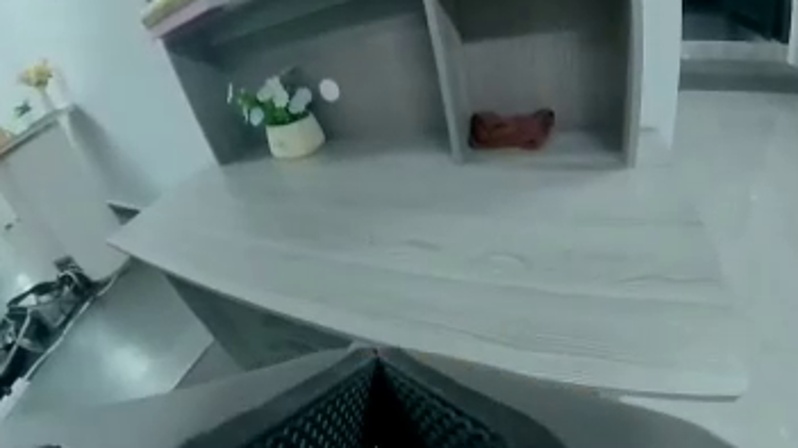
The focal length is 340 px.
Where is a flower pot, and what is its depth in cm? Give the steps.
Pixel: (296, 139)
Opposite edges: (269, 146), (321, 130)
Size in pixels = sqrt((321 - 269)^2 + (146 - 130)^2) = 54 px
True size ≈ 11.9 cm
Depth = focal length * true size / size in pixels = 340 * 11.9 / 54 = 74.9 cm
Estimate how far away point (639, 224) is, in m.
0.321
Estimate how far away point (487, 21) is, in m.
0.503
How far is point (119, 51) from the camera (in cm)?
95.2
